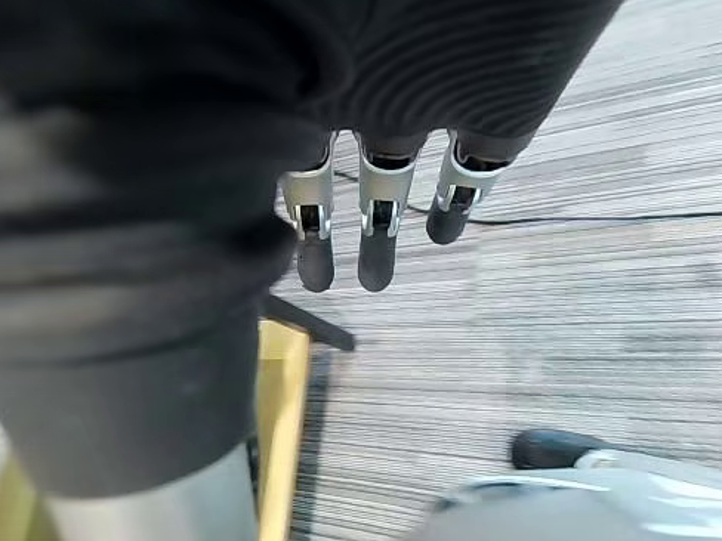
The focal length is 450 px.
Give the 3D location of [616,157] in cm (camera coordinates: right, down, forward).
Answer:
(32.1, -14.2, 57.8)

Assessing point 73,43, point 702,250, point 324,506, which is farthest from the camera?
point 324,506

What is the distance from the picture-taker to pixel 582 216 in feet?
1.882

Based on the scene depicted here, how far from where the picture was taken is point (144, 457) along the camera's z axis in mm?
54

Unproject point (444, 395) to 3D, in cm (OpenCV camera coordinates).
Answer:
(11.0, 16.5, 58.3)

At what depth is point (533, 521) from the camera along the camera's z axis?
0.596ft

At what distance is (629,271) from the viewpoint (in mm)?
530

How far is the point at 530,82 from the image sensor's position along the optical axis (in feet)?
0.265

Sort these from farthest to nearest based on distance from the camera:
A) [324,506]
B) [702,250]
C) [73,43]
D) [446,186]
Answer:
[324,506] > [702,250] > [446,186] > [73,43]

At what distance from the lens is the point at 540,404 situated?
528mm

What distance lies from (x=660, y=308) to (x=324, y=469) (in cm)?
47.5

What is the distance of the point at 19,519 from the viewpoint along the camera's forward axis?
0.968 feet

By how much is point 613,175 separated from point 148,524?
639 mm

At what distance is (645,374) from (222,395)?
0.550 metres

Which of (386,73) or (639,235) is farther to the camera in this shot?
(639,235)

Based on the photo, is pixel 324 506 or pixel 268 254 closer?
pixel 268 254

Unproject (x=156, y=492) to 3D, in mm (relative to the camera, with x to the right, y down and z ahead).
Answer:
(-26, 29, 56)

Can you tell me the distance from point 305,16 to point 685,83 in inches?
27.20

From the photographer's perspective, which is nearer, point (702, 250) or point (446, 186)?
point (446, 186)

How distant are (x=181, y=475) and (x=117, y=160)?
40 mm

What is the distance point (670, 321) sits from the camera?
494mm

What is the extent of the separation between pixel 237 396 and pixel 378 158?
0.284 feet

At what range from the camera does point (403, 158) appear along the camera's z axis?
0.428 ft
